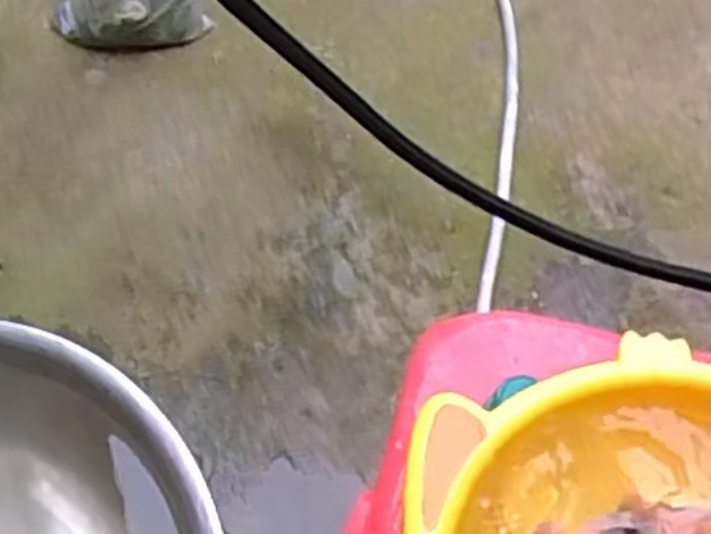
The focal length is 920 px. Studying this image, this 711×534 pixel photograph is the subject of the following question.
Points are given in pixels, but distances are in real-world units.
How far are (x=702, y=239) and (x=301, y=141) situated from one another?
0.56 meters

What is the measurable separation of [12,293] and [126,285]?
6.07 inches

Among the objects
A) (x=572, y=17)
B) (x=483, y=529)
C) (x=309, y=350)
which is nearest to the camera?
(x=483, y=529)

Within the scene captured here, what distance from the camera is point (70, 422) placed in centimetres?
98.9

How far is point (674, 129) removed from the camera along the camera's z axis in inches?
50.56

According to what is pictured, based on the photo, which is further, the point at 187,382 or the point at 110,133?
the point at 110,133

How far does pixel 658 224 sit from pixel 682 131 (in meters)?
0.13

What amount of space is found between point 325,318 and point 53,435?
36.2cm

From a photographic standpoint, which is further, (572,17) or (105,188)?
(572,17)

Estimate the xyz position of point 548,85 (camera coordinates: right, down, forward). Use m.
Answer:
(0.280, -0.265, 1.367)

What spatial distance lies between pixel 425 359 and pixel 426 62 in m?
1.11

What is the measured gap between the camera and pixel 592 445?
1.679 ft

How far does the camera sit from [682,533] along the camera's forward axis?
1.578 feet

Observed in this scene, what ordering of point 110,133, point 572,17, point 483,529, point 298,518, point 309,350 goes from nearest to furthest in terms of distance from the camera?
point 483,529
point 298,518
point 309,350
point 110,133
point 572,17

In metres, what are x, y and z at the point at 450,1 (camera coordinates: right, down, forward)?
(0.160, -0.447, 1.561)

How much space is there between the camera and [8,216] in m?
1.27

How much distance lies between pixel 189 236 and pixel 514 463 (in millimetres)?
808

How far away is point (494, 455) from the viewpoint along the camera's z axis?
1.598ft

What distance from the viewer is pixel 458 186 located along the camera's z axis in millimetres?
250

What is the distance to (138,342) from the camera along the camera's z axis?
3.807ft

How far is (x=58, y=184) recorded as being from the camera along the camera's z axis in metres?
1.30

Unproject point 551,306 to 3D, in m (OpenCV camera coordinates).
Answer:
(0.250, 0.050, 1.222)

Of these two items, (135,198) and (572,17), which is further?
(572,17)
